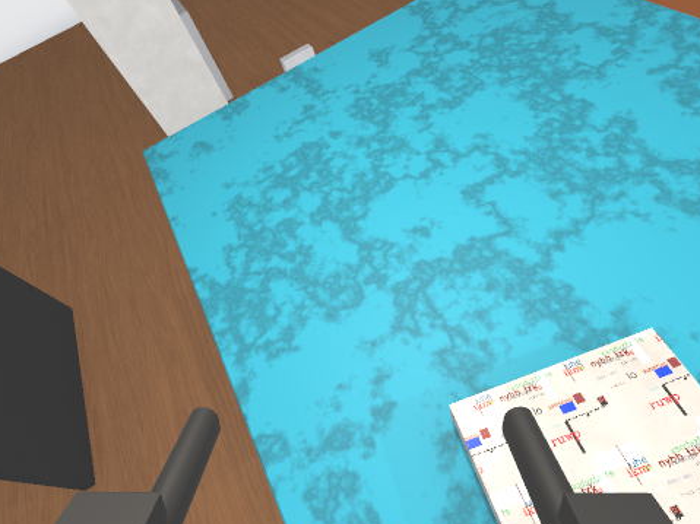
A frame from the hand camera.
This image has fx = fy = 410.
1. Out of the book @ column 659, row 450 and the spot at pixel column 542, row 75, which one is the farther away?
The spot at pixel column 542, row 75.
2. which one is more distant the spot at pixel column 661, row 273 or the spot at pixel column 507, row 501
The spot at pixel column 661, row 273.
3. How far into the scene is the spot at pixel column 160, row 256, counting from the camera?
172.9 centimetres.
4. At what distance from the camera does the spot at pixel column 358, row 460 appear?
29.9 centimetres.
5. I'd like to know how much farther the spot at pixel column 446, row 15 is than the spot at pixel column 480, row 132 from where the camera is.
14.8 centimetres.
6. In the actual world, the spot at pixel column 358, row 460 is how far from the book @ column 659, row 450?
18.9 centimetres.
